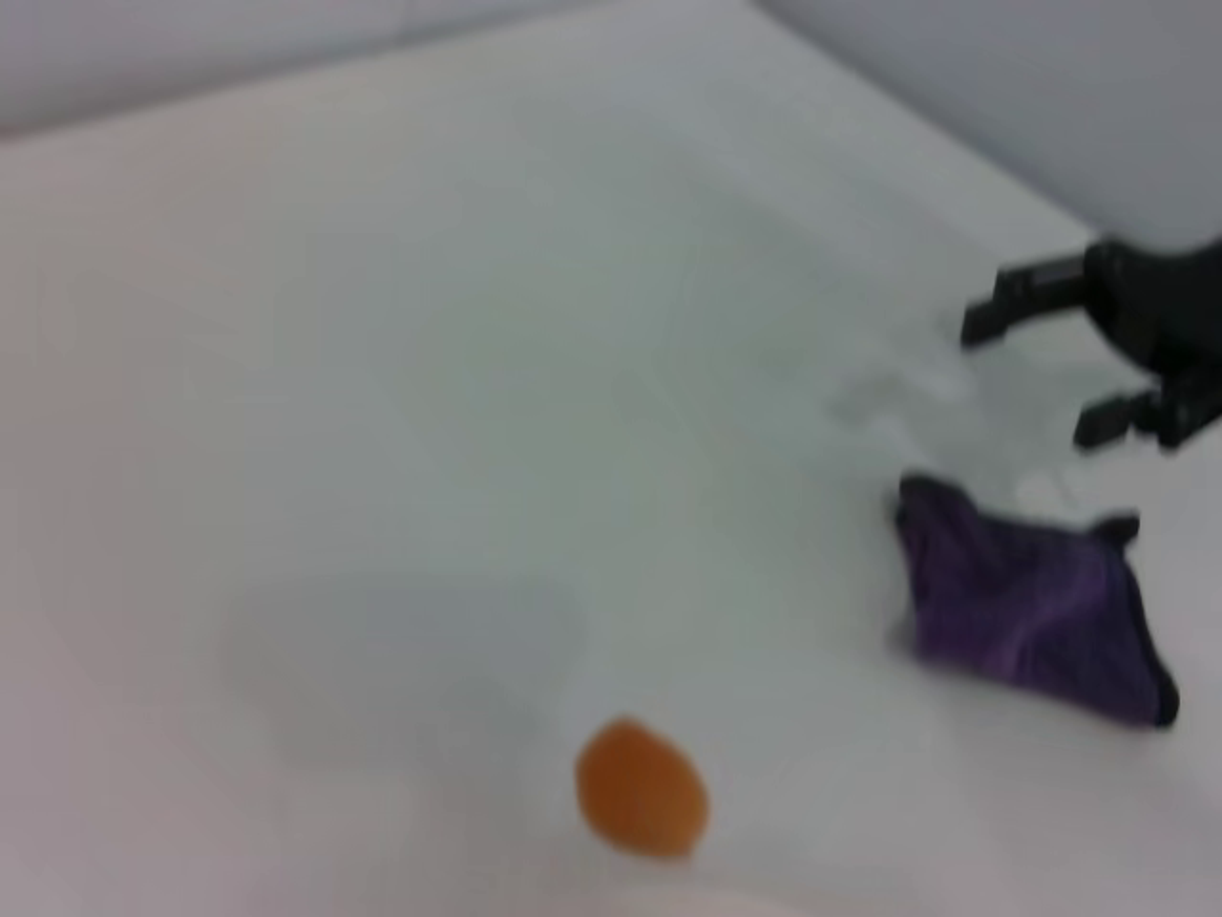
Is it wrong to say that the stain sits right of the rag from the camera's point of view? Yes.
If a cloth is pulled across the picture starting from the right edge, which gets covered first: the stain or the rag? The rag.
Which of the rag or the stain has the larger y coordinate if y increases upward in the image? The rag.
